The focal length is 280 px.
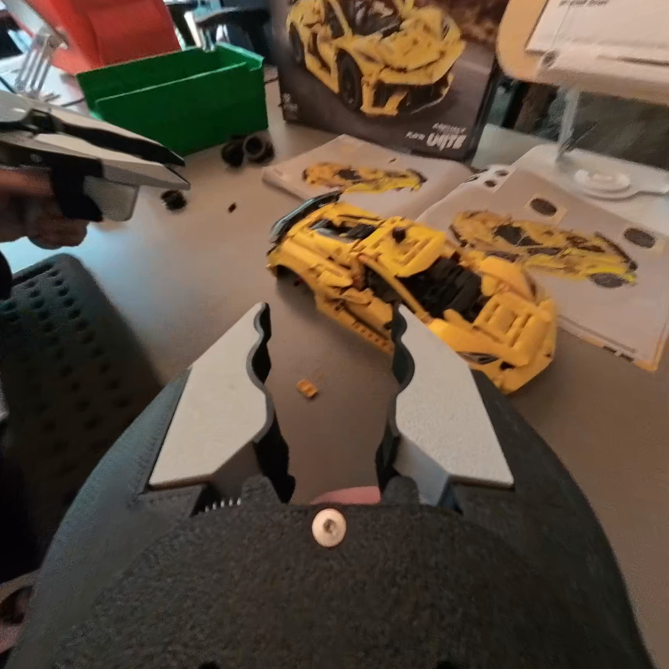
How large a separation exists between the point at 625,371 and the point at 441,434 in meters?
0.27

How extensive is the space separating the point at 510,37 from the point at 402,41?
0.15 metres

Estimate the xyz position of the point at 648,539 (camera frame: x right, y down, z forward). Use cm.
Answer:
(19.0, 12.5, 17.0)

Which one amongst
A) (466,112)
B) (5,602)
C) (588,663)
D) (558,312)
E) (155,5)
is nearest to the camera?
(588,663)

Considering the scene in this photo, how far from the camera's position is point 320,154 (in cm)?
48.2

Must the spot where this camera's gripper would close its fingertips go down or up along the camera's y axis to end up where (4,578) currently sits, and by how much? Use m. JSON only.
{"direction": "down", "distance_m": 0.164}

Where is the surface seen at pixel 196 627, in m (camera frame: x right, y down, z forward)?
(-0.019, 0.041, 0.039)

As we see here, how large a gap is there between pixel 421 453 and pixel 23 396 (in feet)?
1.03

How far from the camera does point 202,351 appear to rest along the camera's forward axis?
26.9 cm

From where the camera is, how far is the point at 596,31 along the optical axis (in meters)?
0.27

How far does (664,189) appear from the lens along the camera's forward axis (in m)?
0.36

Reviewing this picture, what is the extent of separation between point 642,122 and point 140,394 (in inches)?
131.05

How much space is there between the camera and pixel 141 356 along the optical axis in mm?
264

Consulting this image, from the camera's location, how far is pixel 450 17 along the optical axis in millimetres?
352

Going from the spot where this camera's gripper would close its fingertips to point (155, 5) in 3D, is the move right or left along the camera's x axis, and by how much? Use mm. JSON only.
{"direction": "left", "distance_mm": 493}

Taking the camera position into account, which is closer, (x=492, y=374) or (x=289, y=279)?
(x=492, y=374)

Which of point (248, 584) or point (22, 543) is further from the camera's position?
point (22, 543)

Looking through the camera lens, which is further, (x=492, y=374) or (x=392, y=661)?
(x=492, y=374)

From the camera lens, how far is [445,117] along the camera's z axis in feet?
1.38

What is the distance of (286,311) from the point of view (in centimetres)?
29.3

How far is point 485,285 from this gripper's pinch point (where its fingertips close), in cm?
15.7

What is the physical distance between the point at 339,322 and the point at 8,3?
3.792 ft

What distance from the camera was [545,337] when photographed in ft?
0.72

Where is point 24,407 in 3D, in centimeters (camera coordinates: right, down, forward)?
(-24.3, 5.7, 22.0)

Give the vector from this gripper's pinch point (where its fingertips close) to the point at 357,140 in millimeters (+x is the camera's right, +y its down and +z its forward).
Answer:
(42, -335, 354)

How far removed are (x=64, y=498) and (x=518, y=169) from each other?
0.55m

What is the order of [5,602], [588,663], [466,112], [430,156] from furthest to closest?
1. [430,156]
2. [466,112]
3. [5,602]
4. [588,663]
